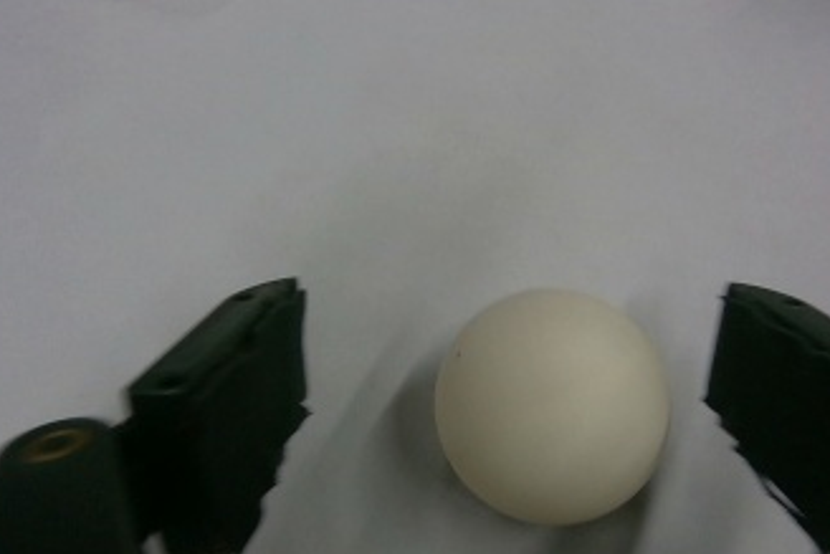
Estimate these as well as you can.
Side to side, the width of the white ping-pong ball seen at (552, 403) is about 4 centimetres.
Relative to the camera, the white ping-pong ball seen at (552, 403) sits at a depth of 8 centimetres.
